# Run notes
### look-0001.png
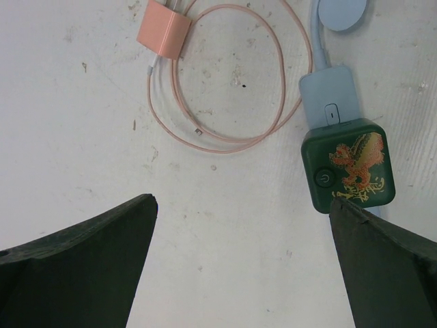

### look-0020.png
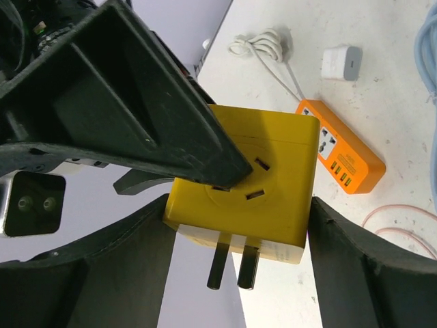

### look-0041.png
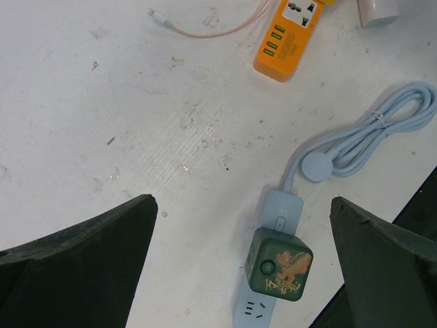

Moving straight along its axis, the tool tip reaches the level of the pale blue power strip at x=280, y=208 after 4 inches.
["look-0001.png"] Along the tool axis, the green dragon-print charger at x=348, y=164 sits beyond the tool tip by 2 inches.
